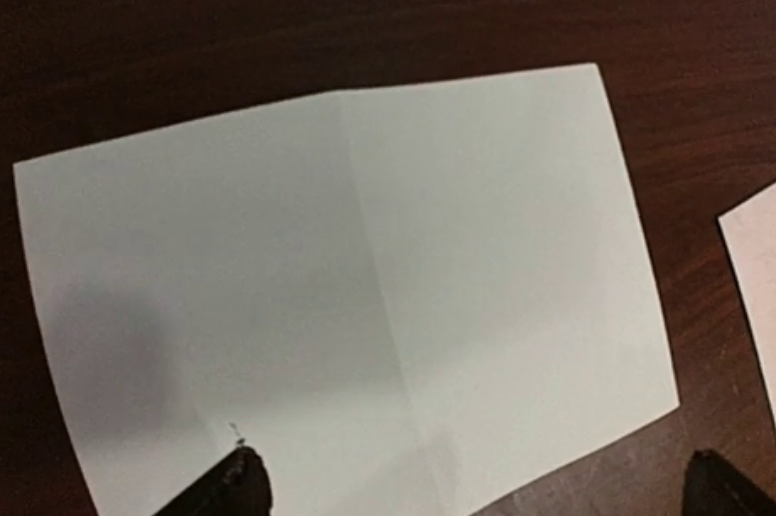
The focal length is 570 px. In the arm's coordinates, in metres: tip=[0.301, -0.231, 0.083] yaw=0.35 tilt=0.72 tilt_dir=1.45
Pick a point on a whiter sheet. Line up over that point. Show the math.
Whiter sheet: pixel (390, 280)
Going straight down, the gripper lands at: (381, 413)
Gap right in the picture ~ 0.002 m
Gap up in the picture ~ 0.041 m
Picture right, in the arm's axes = (cos(yaw), sin(yaw)) = (cos(0.35), sin(0.35)) = (0.939, 0.343)
Picture up, in the arm's axes = (-sin(yaw), cos(yaw)) = (-0.343, 0.939)
Move = gap right * picture right + gap up * picture up = 0.002 * (0.939, 0.343) + 0.041 * (-0.343, 0.939) = (-0.012, 0.039) m
Goal = tip + move = (0.301, -0.231) + (-0.012, 0.039) = (0.289, -0.192) m
Distance to move = sqrt((-0.012)**2 + 0.039**2) = 0.041 m
Already lined up (within 0.02 m)? 0.041 >= 0.02, so no
